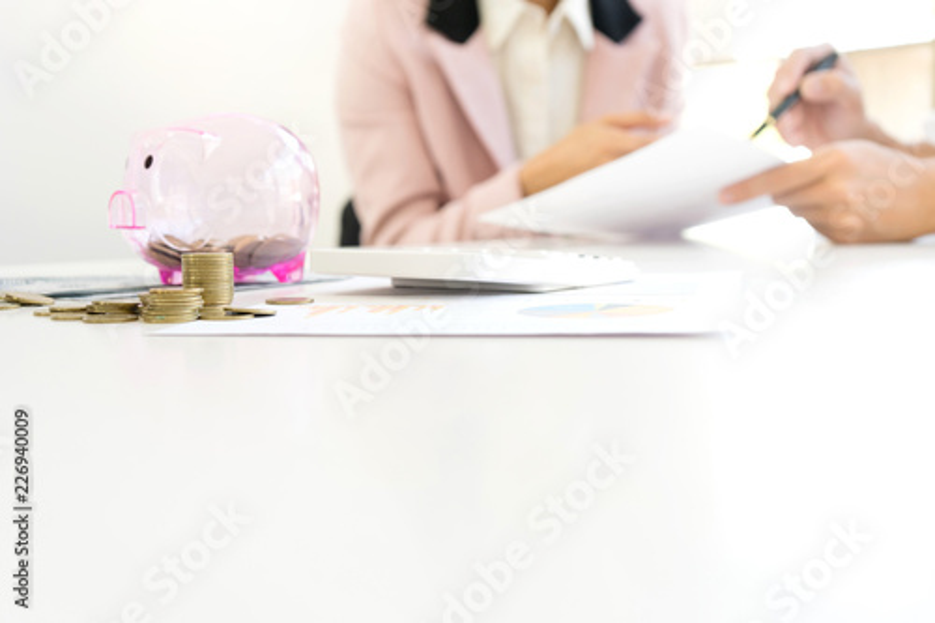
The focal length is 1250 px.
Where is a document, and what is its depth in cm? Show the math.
Location: (498, 313)
Opposite edges: (161, 330), (739, 296)
Span in pixels = √((739 - 161)² + (330 - 296)²) = 579 px
True span ≈ 28.4 cm
Distance = focal length × true span / span in pixels = 1250 × 28.4 / 579 = 61.3 cm
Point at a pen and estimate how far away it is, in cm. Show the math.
Location: (795, 96)
Opposite edges: (752, 137), (836, 53)
Span in pixels = √((836 - 752)² + (137 - 53)²) = 119 px
True span ≈ 11.1 cm
Distance = focal length × true span / span in pixels = 1250 × 11.1 / 119 = 116.6 cm
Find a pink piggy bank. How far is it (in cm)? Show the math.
Location: (219, 197)
Opposite edges: (116, 191), (318, 204)
Span in pixels = √((318 - 116)² + (204 - 191)²) = 202 px
True span ≈ 11.8 cm
Distance = focal length × true span / span in pixels = 1250 × 11.8 / 202 = 73.0 cm
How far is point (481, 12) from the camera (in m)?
1.52
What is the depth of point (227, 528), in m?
0.48
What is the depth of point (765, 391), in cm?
49.9
